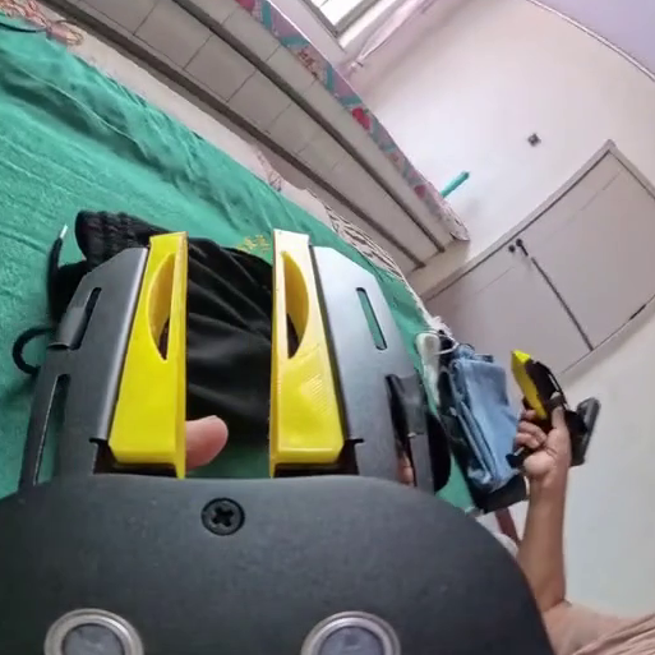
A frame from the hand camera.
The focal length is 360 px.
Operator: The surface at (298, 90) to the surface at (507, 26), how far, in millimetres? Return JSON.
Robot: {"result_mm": 3945}
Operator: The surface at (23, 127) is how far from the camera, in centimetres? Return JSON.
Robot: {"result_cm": 35.2}
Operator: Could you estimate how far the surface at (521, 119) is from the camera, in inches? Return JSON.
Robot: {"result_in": 135.1}
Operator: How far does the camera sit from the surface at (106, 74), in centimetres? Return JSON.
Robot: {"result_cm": 59.4}
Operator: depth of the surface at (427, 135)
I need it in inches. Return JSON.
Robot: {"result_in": 158.5}
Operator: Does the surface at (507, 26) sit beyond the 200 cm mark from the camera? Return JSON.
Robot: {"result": true}
